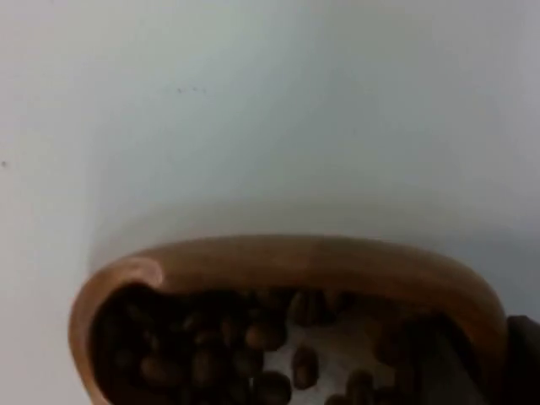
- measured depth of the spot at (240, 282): 110 mm
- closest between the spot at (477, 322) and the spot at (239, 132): the spot at (477, 322)
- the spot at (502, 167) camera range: 127 mm
